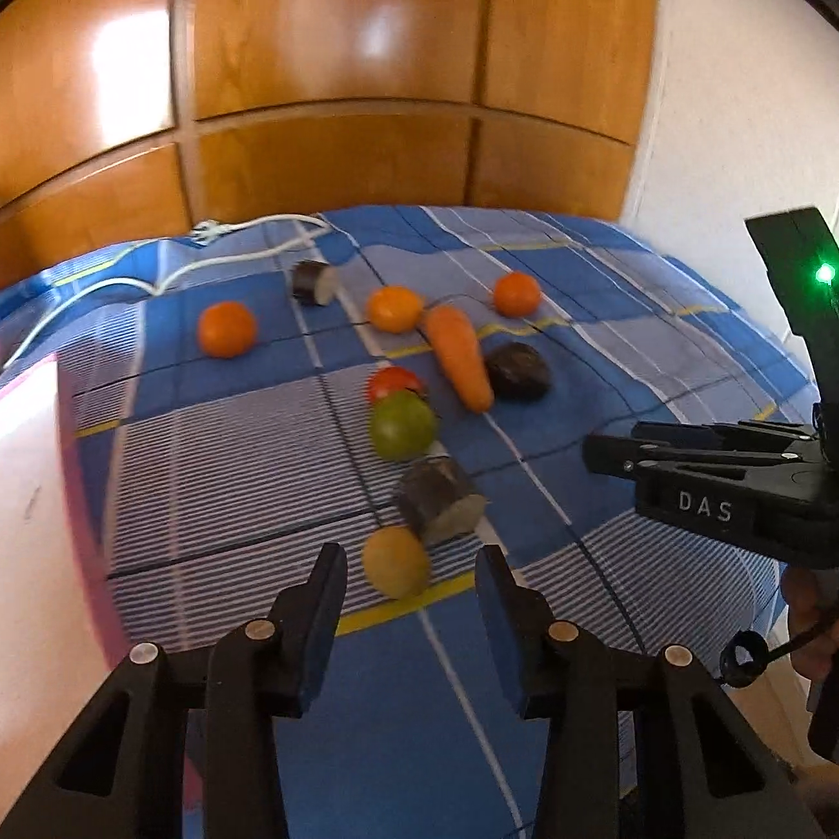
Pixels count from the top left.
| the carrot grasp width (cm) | 2.6 |
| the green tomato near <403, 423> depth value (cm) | 18.0 |
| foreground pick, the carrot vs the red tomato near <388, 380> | red tomato |
